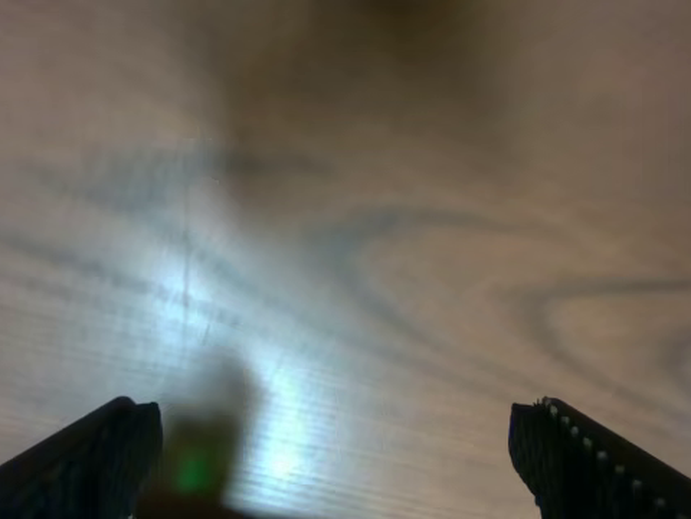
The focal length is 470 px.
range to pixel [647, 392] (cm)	27.1
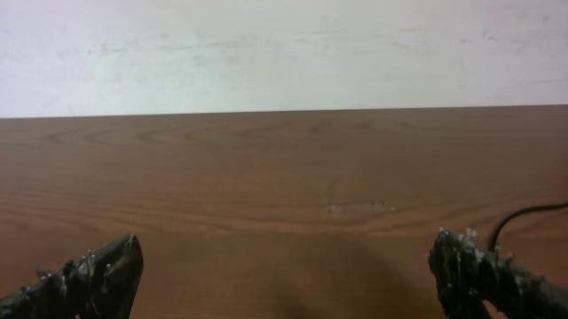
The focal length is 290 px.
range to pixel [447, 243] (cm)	8.7
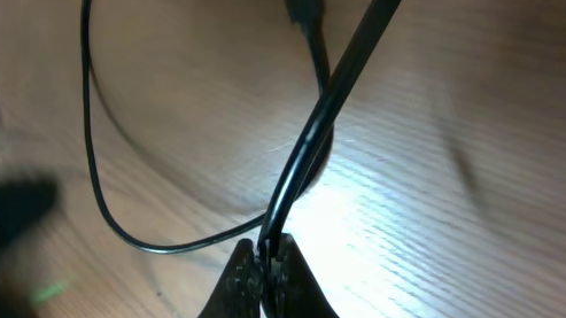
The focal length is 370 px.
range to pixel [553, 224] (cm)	15.7
